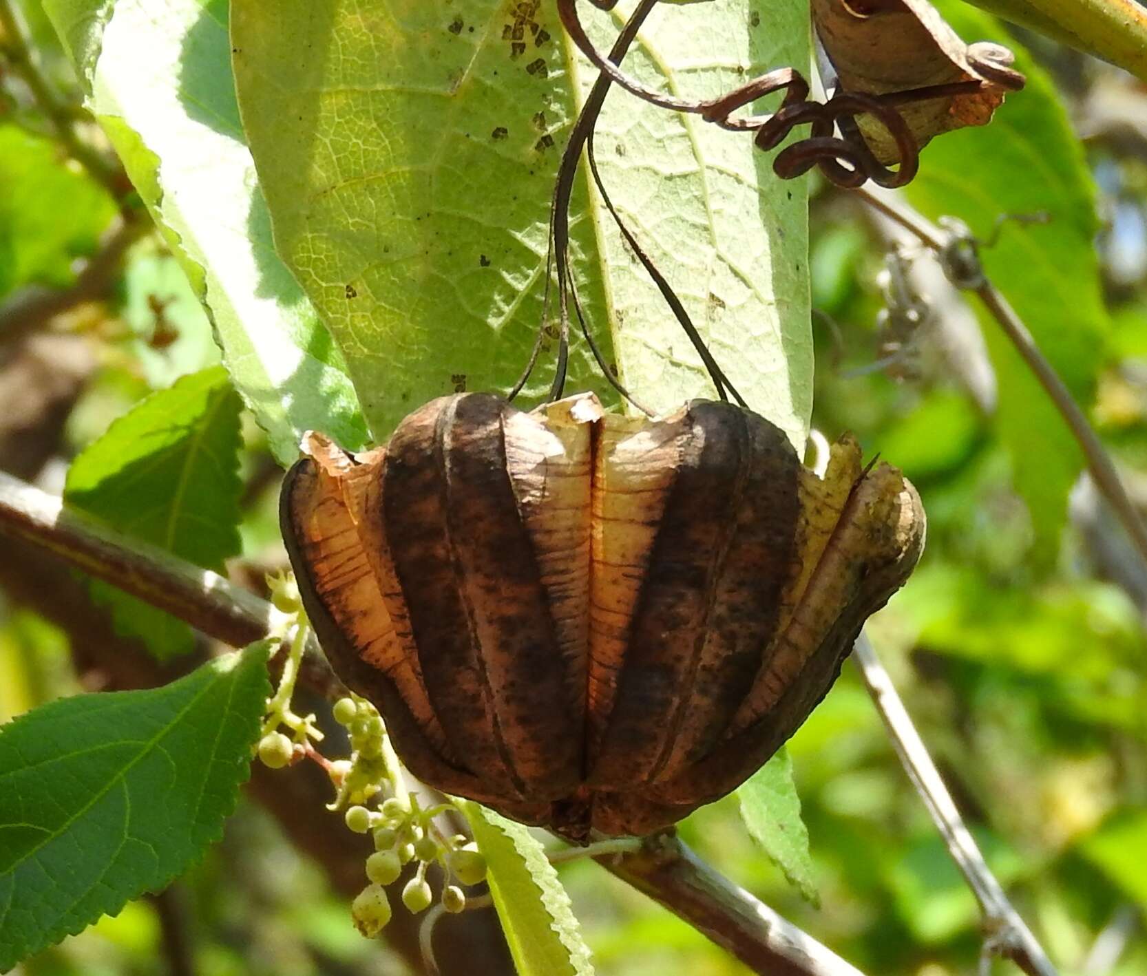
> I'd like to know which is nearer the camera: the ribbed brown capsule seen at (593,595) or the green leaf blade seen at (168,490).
The ribbed brown capsule.
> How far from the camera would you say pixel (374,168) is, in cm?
16.7cm.
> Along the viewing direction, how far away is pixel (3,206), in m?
0.288m.
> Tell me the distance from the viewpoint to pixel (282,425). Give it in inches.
6.8in.
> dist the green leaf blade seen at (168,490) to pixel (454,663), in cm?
8.7cm.
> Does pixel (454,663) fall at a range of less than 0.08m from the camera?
No.
